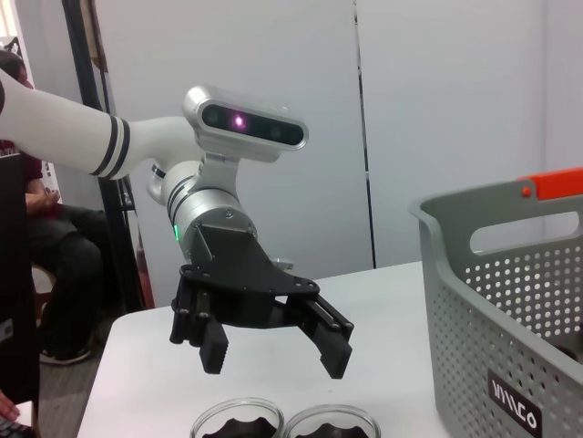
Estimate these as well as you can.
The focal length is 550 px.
<question>Estimate the camera's range to the spot at pixel 59,305.
[A] 2152 mm
[B] 12774 mm
[C] 3896 mm
[D] 7055 mm</question>
<answer>A</answer>
<question>the spot at pixel 287,234 further than 2000 mm from cam
[A] No
[B] Yes</question>
<answer>A</answer>
<question>Along the viewing direction, how far away is the spot at pixel 332,196?
[A] 4457 mm
[B] 2090 mm
[C] 980 mm</question>
<answer>C</answer>
<question>I want to know how far the spot at pixel 323,321 is from the camera.
[A] 766 mm
[B] 1617 mm
[C] 172 mm
[D] 363 mm</question>
<answer>D</answer>
<question>quick q: the spot at pixel 200,410 farther from cam than the spot at pixel 444,51?
[A] No
[B] Yes</question>
<answer>A</answer>
<question>From where this photo was taken, how far away is the spot at pixel 477,366?
[A] 379 mm
[B] 190 mm</question>
<answer>A</answer>
<question>What is the true 3D distance from the spot at pixel 323,321 to the spot at pixel 287,234?
[A] 135 mm
[B] 225 mm
[C] 621 mm
[D] 374 mm</question>
<answer>C</answer>
